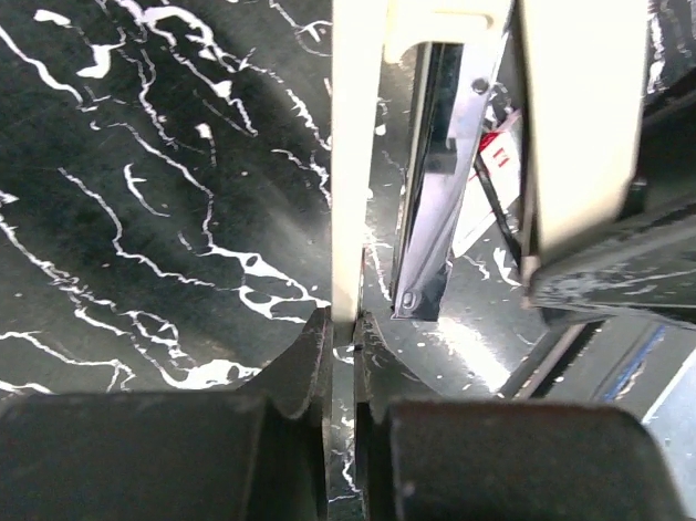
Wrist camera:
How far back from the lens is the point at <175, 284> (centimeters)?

About 20.8 centimeters from the camera.

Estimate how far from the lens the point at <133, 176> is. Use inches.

The point at <133, 176> sits about 7.5 inches away.

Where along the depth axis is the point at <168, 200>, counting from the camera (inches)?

Estimated at 7.8 inches.

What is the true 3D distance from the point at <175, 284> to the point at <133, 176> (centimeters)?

Roughly 5.3 centimeters in a straight line.

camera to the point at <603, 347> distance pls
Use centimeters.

The depth is 34.5 centimeters.

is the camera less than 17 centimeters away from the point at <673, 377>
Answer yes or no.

No.

